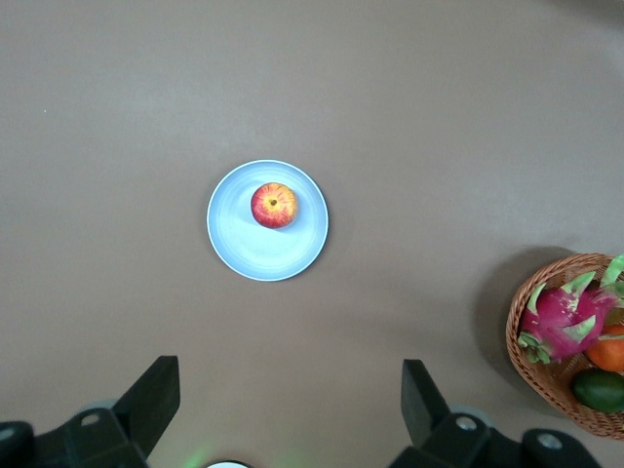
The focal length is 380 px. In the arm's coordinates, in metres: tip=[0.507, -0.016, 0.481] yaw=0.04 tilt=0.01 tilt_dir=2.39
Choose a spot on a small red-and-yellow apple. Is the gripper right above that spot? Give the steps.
Small red-and-yellow apple: at (274, 200)
Spot straight below the gripper: (311, 253)
Gap right in the picture ≈ -0.055 m
Gap up in the picture ≈ 0.088 m
Picture right, in the arm's axes = (cos(yaw), sin(yaw)) = (cos(0.04), sin(0.04)) = (0.999, 0.040)
Picture up, in the arm's axes = (-sin(yaw), cos(yaw)) = (-0.040, 0.999)
Move = gap right × picture right + gap up × picture up = -0.055 × (0.999, 0.040) + 0.088 × (-0.040, 0.999) = (-0.058, 0.086) m
Goal = tip + move = (0.507, -0.016) + (-0.058, 0.086) = (0.449, 0.070) m
Length of the move = √((-0.058)² + 0.086²) = 0.104 m
Lined up (within 0.02 m)? 0.104 ≥ 0.02, so no
